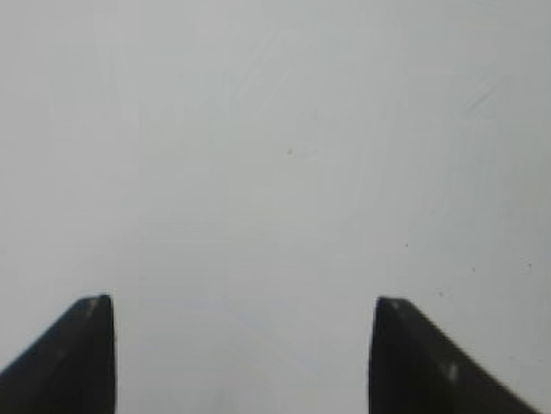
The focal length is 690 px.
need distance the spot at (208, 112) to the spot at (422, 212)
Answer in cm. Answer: 15.1 cm or so.
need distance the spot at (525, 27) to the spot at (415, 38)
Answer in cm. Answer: 9.6 cm or so.
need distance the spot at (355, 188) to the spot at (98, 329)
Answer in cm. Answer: 32.9 cm or so.
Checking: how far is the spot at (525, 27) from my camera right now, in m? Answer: Somewhere near 0.561 m.
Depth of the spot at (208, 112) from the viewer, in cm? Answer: I'd say 45.2 cm.
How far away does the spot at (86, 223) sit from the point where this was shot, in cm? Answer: It's roughly 38.0 cm from the lens.
